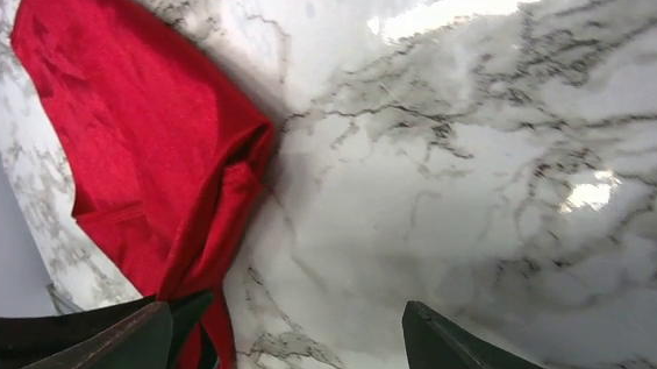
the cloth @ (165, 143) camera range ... 248 mm
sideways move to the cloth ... 69 mm left
